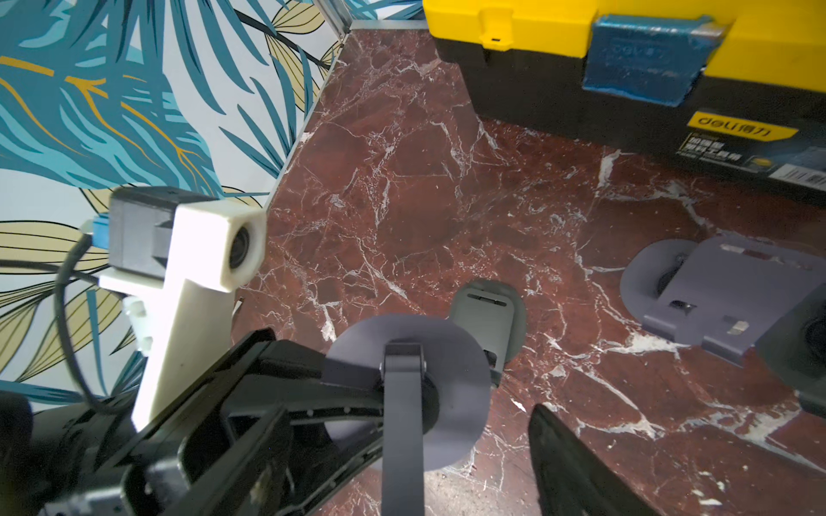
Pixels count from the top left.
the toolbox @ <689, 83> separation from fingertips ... 25.4cm.
